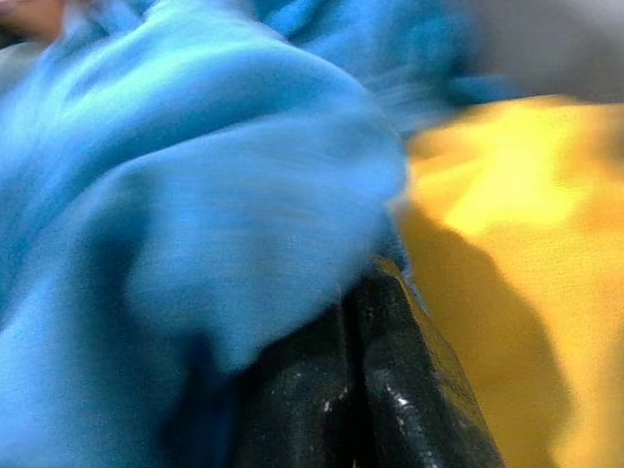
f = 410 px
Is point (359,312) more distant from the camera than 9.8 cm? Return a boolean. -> false
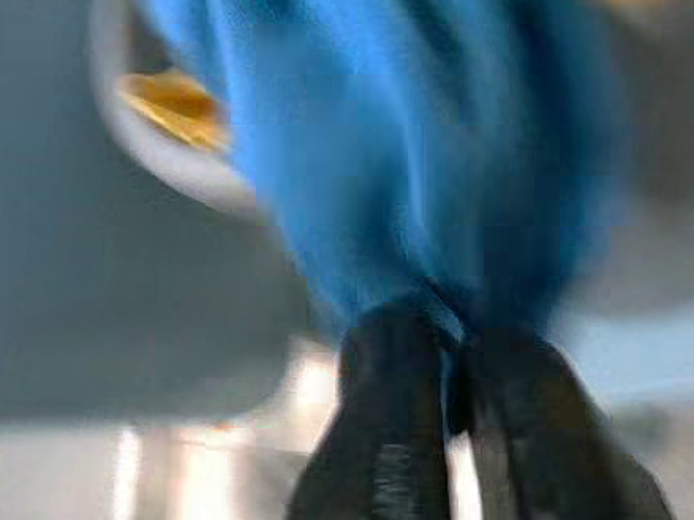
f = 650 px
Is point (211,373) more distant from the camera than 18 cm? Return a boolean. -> true
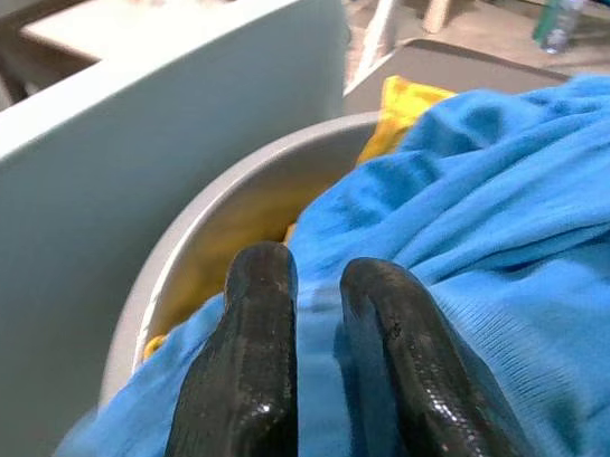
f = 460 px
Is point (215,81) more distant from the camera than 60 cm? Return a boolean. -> false
